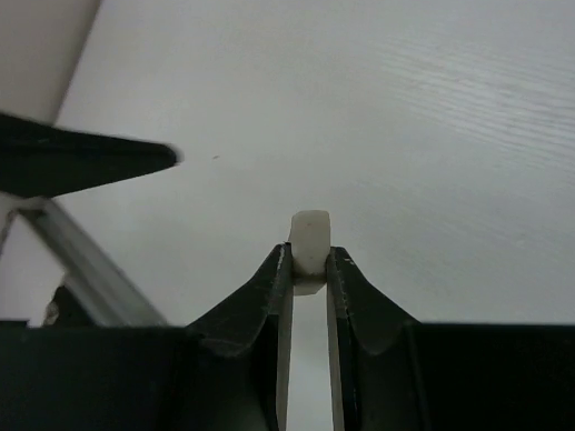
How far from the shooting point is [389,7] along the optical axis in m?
0.33

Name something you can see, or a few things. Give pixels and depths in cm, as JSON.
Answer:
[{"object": "white eraser", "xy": [310, 241], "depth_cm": 13.9}]

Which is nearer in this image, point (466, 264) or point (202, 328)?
point (202, 328)

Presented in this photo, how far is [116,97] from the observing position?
1.888 ft

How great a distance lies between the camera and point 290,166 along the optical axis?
0.37 meters

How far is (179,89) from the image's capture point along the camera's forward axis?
1.605ft

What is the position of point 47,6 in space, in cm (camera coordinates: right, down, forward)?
(-33.2, -29.0, 60.3)

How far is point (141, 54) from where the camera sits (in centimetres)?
55.2

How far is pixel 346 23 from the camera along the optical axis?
35.5 centimetres

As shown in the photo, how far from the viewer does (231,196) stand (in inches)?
16.16

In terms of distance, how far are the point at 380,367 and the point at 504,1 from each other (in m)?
0.31

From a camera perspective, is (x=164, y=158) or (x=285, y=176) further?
(x=285, y=176)

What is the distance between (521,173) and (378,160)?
9.8cm

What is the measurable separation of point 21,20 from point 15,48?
38 millimetres

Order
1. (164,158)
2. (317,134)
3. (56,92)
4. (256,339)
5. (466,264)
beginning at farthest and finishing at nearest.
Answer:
(56,92) > (317,134) > (466,264) > (164,158) > (256,339)

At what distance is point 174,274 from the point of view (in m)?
0.45

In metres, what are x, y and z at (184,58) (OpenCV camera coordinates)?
(-0.117, -0.178, 0.492)

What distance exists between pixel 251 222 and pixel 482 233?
0.20 meters
